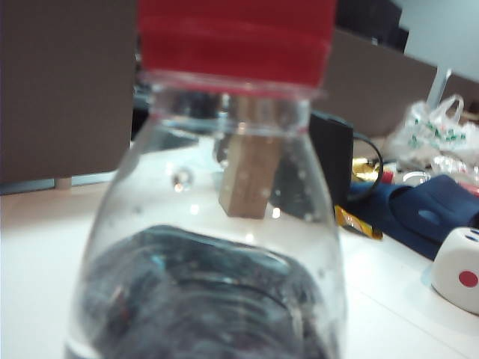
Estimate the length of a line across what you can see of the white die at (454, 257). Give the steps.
Real size ≈ 9.4 cm
Endpoints: (454, 229), (454, 304)
Size in pixels = 304 − 229 = 75 px
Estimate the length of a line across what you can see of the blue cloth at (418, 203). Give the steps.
Real size ≈ 11.7 cm
Endpoints: (397, 240), (434, 177)
Size in pixels = √((434 − 397)² + (240 − 177)²) = 73 px
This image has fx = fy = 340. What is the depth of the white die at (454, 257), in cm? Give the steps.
Depth = focal length × real size / size in pixels = 340 × 9.4 / 75 = 42.6 cm
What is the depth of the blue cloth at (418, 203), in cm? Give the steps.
Depth = focal length × real size / size in pixels = 340 × 11.7 / 73 = 54.5 cm
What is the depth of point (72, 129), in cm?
49.3
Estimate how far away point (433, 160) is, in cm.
71.1
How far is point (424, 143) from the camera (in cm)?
103.3
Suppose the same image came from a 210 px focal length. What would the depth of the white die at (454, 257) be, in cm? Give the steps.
Depth = focal length × real size / size in pixels = 210 × 9.4 / 75 = 26.3 cm
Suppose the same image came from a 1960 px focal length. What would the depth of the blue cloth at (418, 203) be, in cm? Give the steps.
Depth = focal length × real size / size in pixels = 1960 × 11.7 / 73 = 314.1 cm
